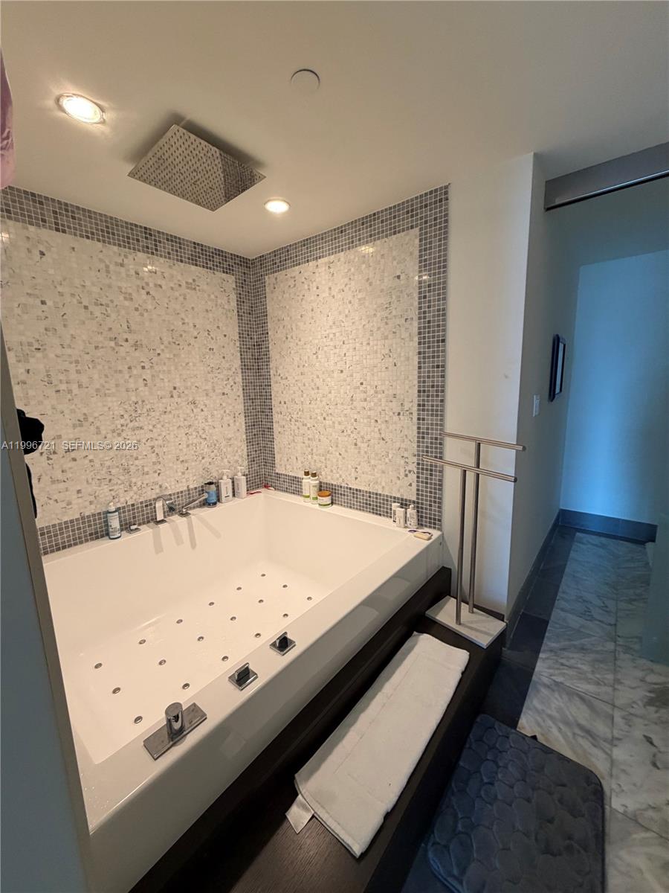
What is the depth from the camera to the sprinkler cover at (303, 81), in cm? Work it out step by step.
Opposite edges: (289, 81), (320, 81)
Real size across the view ~ 9.4 cm
Apparent size = 320 - 289 = 31 px
Focal length ~ 360 px
Depth = focal length * real size / apparent size = 360 * 9.4 / 31 = 109.2 cm
